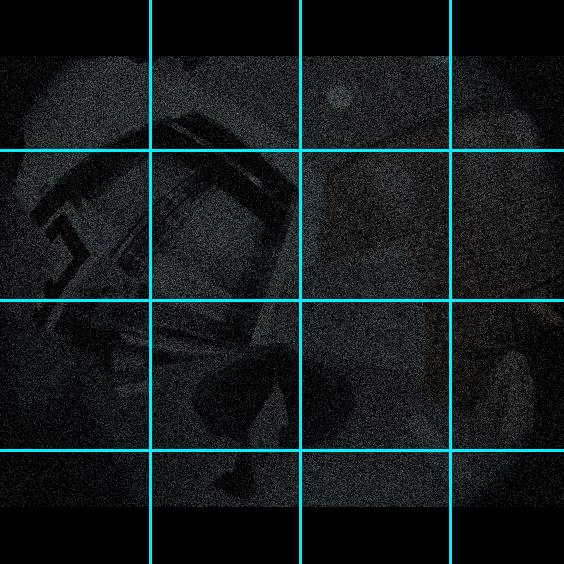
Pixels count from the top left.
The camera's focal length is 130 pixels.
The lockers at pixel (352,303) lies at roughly twenty-three inches from the camera.
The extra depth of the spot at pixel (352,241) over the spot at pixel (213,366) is forty-nine inches.
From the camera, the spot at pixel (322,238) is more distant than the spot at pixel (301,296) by thirty-three inches.
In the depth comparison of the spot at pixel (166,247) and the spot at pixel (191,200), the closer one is the spot at pixel (166,247).
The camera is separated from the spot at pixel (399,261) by nineteen inches.
